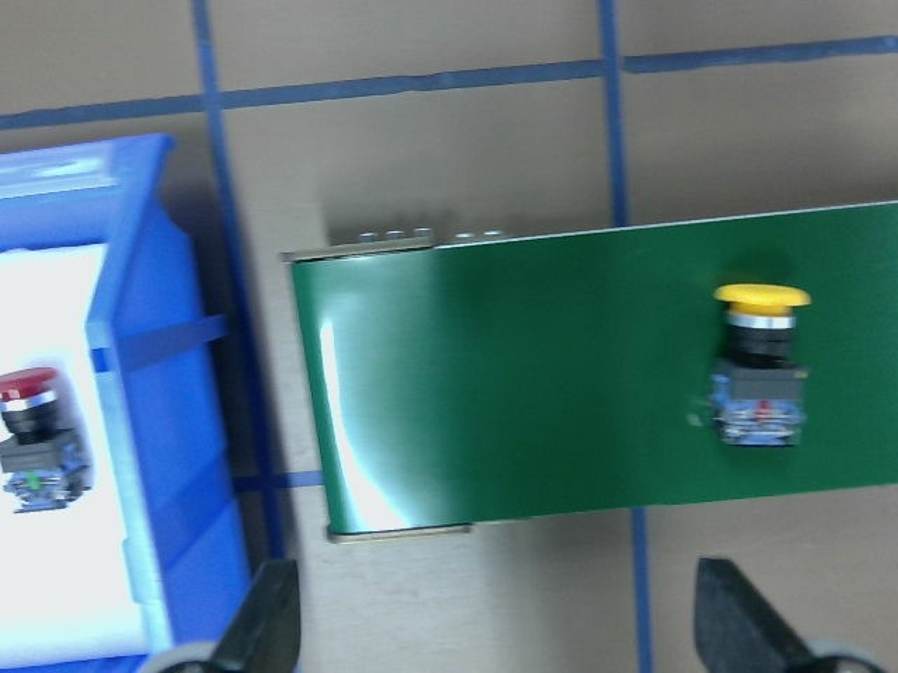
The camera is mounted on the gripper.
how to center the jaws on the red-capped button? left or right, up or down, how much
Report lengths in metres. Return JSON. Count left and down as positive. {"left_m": 0.248, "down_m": -0.010}
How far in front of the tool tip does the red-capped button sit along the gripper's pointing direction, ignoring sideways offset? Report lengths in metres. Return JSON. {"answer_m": 0.194}
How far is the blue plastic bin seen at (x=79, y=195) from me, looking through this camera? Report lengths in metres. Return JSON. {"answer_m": 0.333}
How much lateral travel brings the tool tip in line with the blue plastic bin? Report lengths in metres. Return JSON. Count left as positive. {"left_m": 0.206}
